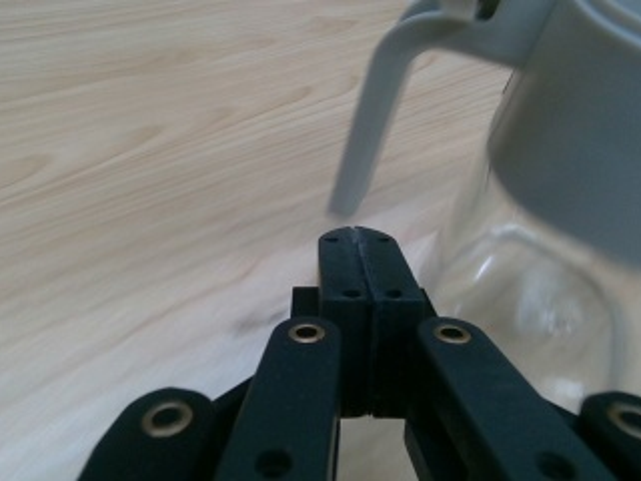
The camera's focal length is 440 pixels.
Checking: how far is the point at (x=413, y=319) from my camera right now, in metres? Depth: 0.082 metres.
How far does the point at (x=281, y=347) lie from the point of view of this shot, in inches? Approximately 2.7 inches.
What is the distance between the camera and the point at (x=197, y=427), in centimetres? The depth is 5.5 centimetres.
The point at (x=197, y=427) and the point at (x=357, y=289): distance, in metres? 0.042 metres
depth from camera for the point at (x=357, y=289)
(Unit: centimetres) It's roughly 8.7 centimetres from the lens.
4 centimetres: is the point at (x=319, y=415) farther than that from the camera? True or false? true
